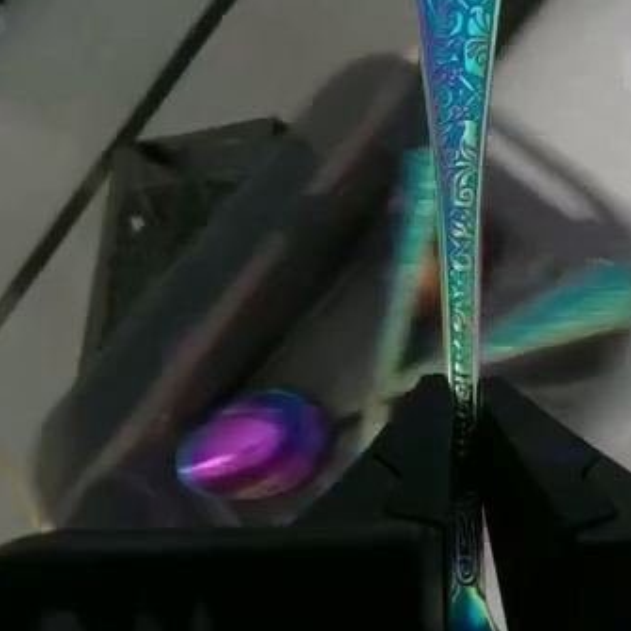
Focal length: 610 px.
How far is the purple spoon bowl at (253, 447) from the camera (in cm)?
27.4
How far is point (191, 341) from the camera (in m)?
0.25
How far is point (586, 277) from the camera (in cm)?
24.6
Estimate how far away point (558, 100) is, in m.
0.27
